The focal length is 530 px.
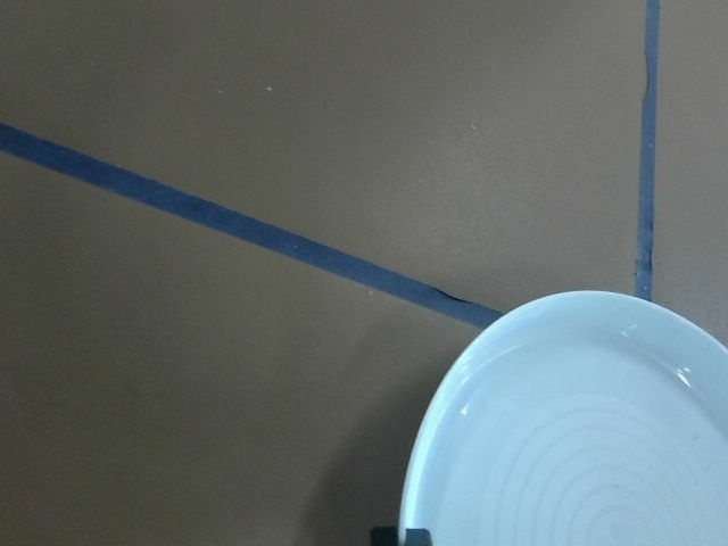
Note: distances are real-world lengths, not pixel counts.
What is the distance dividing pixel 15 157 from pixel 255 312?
0.10 metres

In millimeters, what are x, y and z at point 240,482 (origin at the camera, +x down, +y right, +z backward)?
(67, -40, -171)

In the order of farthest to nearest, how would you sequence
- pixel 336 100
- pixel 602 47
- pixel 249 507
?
pixel 602 47
pixel 336 100
pixel 249 507

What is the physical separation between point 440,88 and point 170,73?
12.1 centimetres

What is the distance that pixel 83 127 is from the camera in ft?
0.62

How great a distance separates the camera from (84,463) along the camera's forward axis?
15.9 cm

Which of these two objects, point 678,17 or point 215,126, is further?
point 678,17

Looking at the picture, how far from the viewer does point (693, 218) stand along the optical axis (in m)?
0.28

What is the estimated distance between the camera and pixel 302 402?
0.19 m

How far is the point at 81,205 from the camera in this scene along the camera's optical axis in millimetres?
182

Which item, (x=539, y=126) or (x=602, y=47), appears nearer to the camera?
(x=539, y=126)

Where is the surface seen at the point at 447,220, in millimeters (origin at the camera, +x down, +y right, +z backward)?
(-24, 36, -230)

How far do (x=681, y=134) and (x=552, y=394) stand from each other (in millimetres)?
191

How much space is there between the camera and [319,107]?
0.23 metres

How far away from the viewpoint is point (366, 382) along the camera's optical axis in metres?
0.20

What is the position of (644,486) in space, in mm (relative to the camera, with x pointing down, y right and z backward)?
(84, 111, -210)

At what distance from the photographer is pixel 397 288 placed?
211mm

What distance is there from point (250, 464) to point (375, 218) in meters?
0.10

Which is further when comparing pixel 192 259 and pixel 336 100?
pixel 336 100

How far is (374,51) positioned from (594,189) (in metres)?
0.13

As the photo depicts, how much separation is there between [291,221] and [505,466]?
0.12 metres

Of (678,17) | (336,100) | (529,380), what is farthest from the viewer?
(678,17)

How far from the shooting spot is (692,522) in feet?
0.69
